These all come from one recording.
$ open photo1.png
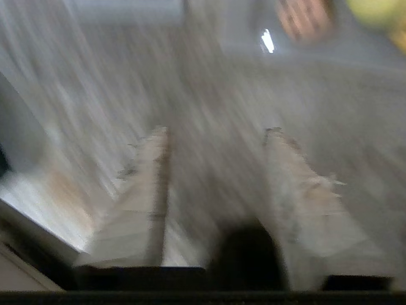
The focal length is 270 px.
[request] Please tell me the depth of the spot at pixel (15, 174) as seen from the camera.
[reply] roughly 118.1 centimetres
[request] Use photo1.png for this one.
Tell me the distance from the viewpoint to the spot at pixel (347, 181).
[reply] roughly 40.8 centimetres
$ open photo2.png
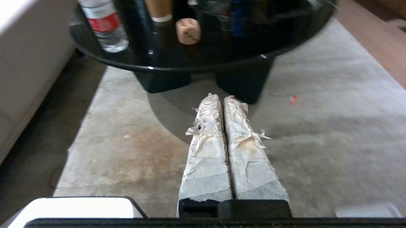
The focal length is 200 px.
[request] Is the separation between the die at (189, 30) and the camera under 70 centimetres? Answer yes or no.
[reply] yes
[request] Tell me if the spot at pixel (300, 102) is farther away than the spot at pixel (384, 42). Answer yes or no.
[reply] no
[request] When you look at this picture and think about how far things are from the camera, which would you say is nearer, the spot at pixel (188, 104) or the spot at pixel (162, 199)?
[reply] the spot at pixel (162, 199)
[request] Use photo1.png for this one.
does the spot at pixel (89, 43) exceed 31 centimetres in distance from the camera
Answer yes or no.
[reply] yes
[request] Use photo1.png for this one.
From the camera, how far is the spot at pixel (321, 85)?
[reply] roughly 37.4 centimetres
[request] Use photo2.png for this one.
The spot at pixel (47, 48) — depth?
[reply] roughly 92.3 centimetres
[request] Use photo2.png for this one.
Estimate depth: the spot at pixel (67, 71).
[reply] roughly 125.6 centimetres
